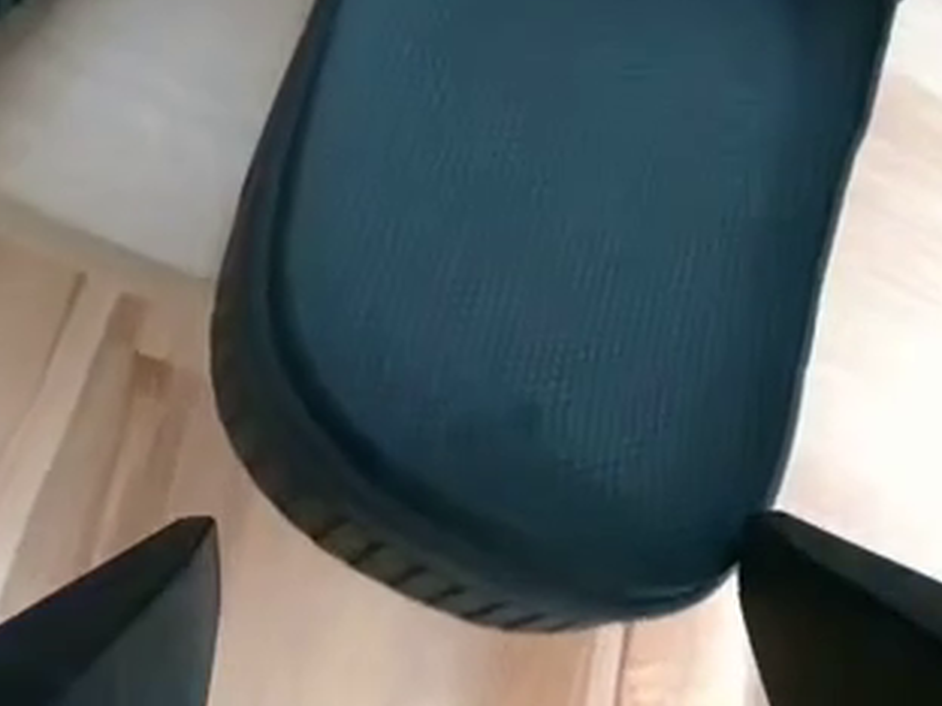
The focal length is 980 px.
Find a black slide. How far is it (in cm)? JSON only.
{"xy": [523, 276], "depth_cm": 11.2}
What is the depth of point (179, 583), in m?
0.09
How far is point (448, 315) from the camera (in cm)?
10.7
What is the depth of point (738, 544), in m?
0.11
